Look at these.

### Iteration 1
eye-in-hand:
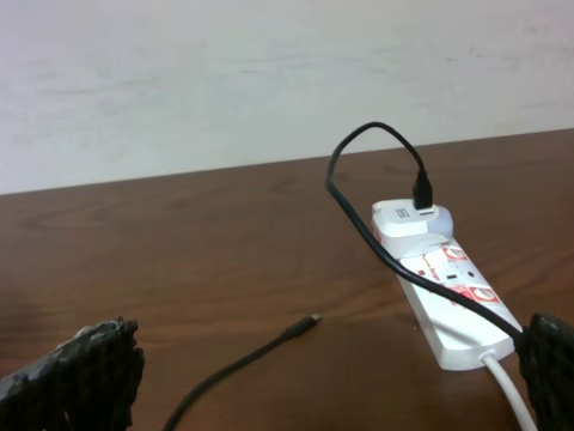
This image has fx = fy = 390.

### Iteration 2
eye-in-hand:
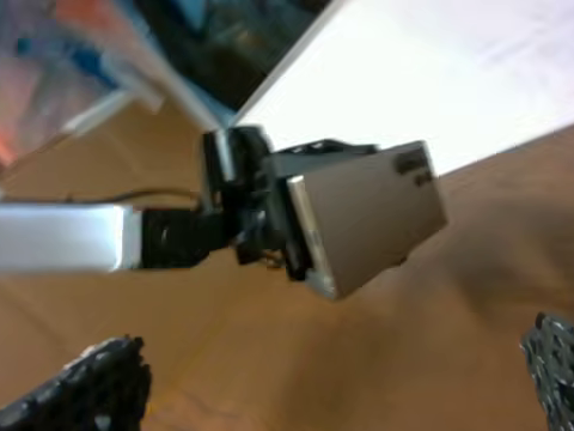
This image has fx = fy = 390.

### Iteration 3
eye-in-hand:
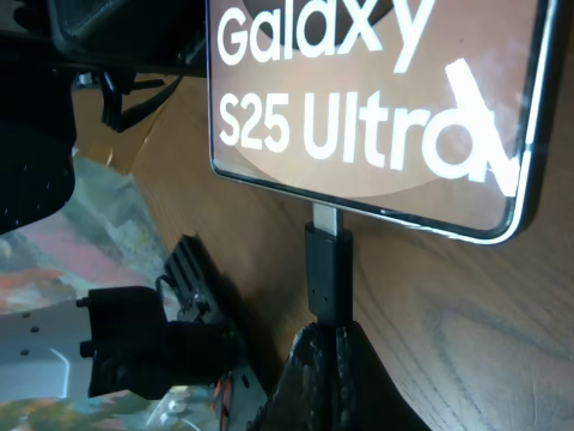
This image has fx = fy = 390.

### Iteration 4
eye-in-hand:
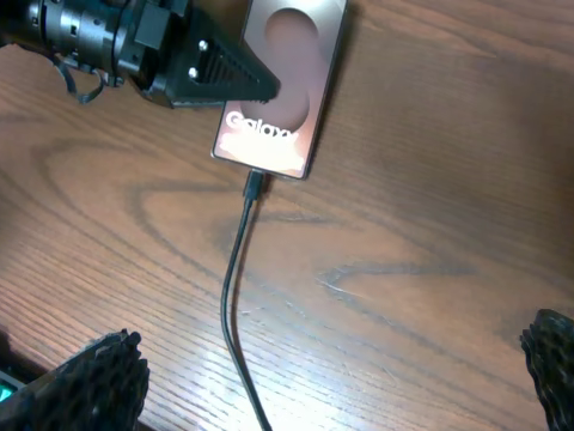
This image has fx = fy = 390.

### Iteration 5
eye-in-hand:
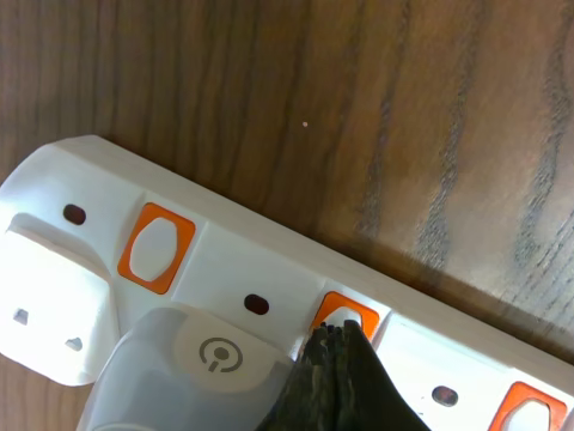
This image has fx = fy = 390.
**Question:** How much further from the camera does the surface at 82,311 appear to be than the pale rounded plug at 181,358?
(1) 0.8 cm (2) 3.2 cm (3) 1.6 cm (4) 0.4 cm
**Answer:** 2

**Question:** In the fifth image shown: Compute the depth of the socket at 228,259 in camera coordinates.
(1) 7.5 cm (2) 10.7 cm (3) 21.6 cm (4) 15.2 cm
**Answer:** 2

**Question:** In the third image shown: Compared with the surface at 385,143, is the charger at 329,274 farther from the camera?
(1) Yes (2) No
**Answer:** 1

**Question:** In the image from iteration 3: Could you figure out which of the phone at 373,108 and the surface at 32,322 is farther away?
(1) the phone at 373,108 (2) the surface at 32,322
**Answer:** 2

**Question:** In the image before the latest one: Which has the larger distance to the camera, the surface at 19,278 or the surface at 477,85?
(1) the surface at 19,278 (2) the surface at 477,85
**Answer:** 1

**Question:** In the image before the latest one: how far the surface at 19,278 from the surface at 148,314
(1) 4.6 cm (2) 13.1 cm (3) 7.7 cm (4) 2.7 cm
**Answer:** 2

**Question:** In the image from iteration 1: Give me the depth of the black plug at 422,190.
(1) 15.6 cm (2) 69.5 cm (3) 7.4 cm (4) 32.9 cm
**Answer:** 4

